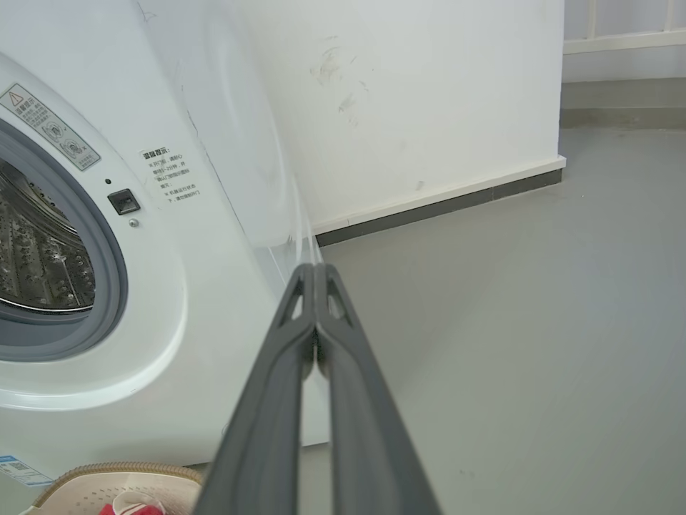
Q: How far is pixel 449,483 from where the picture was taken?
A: Estimated at 500 mm.
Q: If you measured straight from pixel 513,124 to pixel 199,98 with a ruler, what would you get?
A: approx 834 mm
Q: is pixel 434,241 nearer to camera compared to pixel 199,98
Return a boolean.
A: false
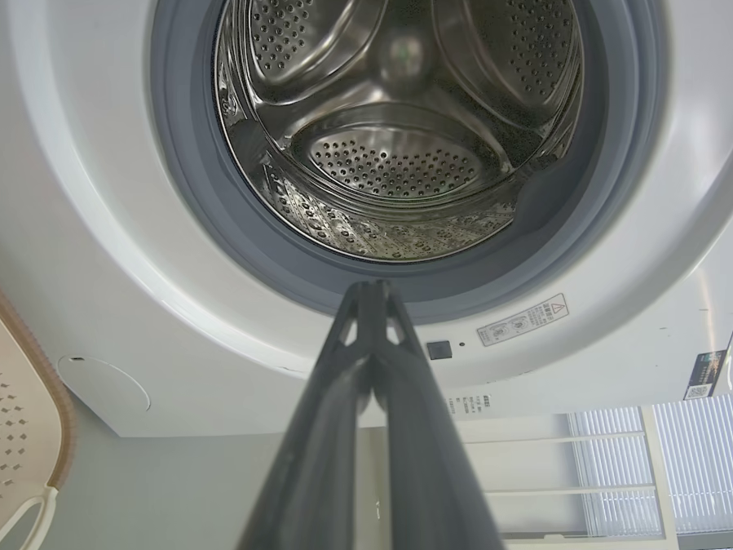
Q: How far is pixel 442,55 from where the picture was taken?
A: Estimated at 570 mm.
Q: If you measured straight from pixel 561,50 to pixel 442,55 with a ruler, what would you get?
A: approx 160 mm
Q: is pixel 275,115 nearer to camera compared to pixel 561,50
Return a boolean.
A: false
